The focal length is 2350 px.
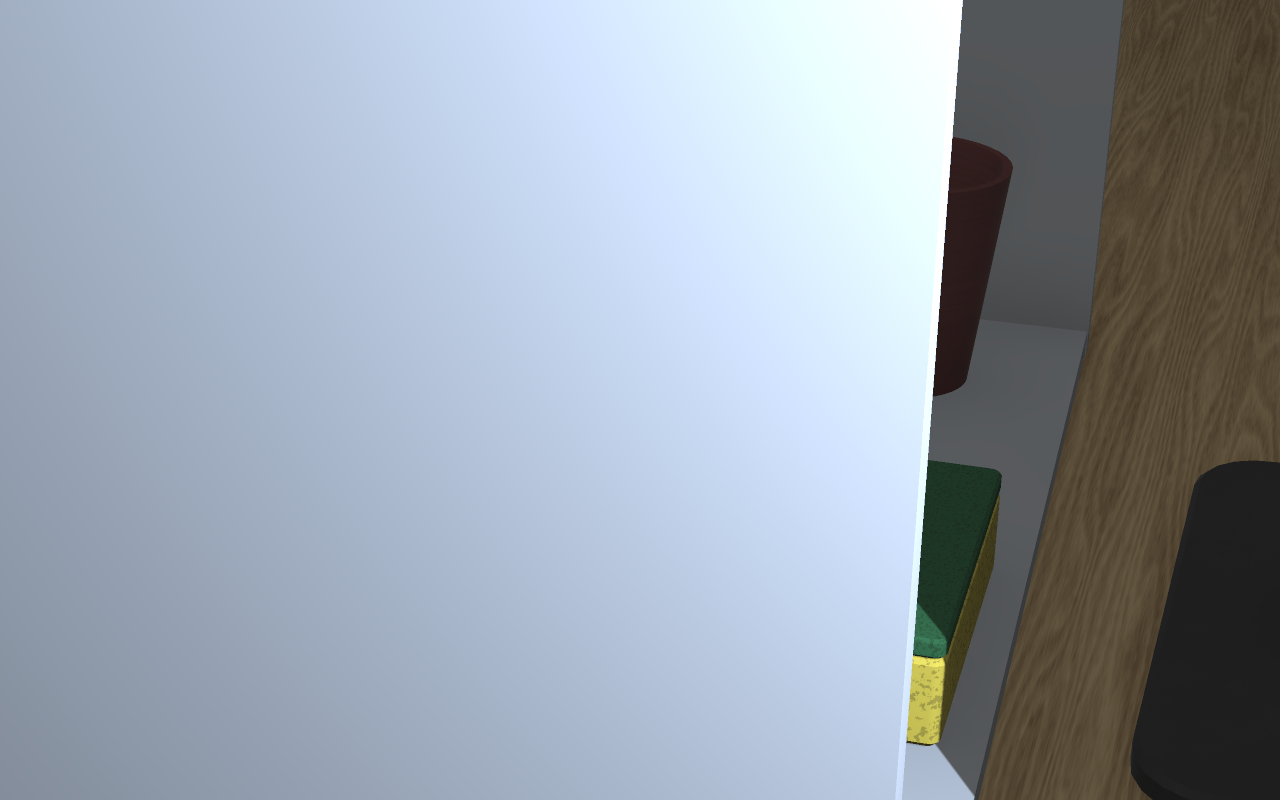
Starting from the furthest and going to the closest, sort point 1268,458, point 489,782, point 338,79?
1. point 1268,458
2. point 489,782
3. point 338,79

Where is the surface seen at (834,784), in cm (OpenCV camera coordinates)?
(3.5, 6.9, 42.4)

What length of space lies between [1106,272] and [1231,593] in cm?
29.8

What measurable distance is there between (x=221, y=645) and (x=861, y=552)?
127 mm

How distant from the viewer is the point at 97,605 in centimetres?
45.2

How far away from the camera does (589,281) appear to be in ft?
1.301

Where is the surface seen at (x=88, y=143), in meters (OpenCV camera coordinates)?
(-0.096, -0.045, 0.411)

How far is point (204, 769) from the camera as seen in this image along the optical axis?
1.512 feet

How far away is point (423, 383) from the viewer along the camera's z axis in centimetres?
41.3

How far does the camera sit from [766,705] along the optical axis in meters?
0.421

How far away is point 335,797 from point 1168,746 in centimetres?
28.4

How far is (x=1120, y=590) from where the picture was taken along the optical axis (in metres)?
0.752

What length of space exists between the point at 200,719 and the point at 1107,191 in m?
0.730

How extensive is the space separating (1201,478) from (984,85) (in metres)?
0.181

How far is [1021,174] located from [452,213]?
537mm

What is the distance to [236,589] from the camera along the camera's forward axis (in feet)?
1.448

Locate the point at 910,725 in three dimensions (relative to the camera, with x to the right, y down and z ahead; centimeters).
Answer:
(7.4, 8.9, 64.5)

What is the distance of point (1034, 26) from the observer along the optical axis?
87.7cm

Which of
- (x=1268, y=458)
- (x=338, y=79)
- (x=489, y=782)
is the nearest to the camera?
(x=338, y=79)

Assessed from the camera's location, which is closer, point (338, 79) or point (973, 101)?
point (338, 79)

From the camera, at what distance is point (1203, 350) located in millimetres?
931

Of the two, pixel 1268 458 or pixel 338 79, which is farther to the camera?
pixel 1268 458

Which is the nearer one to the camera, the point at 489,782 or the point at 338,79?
the point at 338,79
